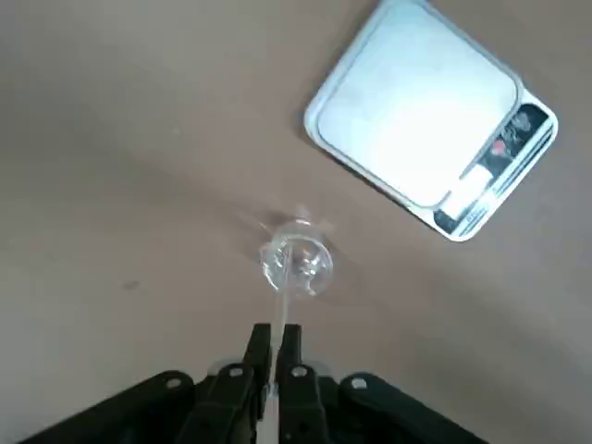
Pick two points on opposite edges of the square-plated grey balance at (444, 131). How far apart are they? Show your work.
True span ≈ 20.3 cm
Opposite edges: (346, 53), (514, 187)
Apparent span = √((514 − 346)² + (187 − 53)²) = 215 px
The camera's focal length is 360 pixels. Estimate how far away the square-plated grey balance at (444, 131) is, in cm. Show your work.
Distance from the camera = focal length × true span / apparent span = 360 × 20.3 / 215 = 34.0 cm
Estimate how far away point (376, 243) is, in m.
0.378
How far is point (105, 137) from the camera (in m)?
0.353
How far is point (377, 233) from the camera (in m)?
0.375
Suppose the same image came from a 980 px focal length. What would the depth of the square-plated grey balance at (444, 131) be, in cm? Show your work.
Distance from the camera = focal length × true span / apparent span = 980 × 20.3 / 215 = 92.5 cm
